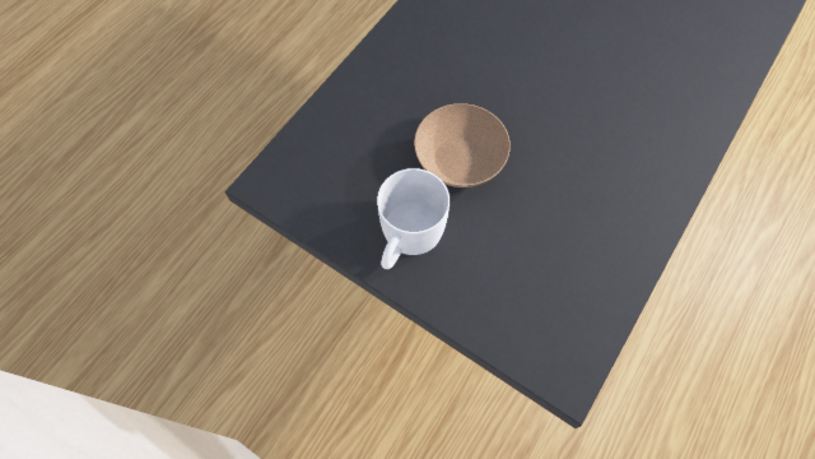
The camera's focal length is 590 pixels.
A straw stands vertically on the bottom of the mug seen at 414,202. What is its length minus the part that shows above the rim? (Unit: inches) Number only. 3
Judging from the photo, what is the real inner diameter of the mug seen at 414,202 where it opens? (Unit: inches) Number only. 3
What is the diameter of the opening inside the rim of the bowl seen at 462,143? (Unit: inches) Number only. 5
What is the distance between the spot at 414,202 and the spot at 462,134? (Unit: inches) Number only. 5
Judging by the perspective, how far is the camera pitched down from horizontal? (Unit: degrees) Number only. 66
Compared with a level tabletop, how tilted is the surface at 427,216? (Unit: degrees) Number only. 1
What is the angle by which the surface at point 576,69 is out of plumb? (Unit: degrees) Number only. 90
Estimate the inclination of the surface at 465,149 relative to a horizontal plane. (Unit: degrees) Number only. 0
